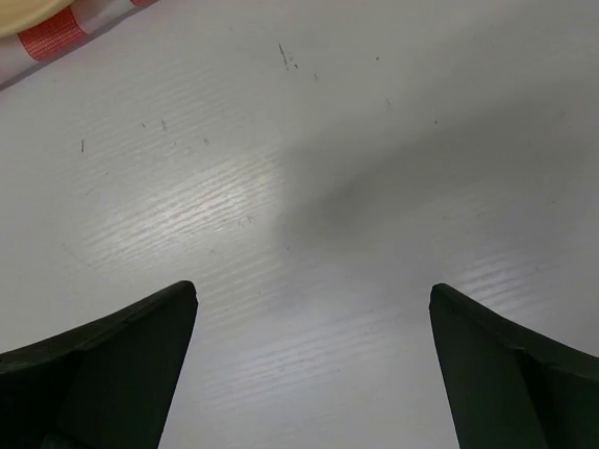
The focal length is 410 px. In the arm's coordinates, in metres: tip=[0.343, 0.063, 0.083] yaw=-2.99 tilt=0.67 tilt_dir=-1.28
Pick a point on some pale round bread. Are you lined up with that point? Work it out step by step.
Pale round bread: pixel (10, 13)
Spot straight below the gripper: (330, 248)
Gap right in the image ~ -0.143 m
Gap up in the image ~ 0.111 m
Image right, in the arm's axes = (cos(yaw), sin(yaw)) = (cos(-2.99), sin(-2.99)) = (-0.989, -0.151)
Image up, in the arm's axes = (-sin(yaw), cos(yaw)) = (0.151, -0.989)
Move = gap right * image right + gap up * image up = -0.143 * (-0.989, -0.151) + 0.111 * (0.151, -0.989) = (0.158, -0.088) m
Target = tip + move = (0.343, 0.063) + (0.158, -0.088) = (0.501, -0.025) m
Distance to move = sqrt(0.158**2 + (-0.088)**2) = 0.181 m
Lined up (within 0.02 m)? 0.181 >= 0.02, so no
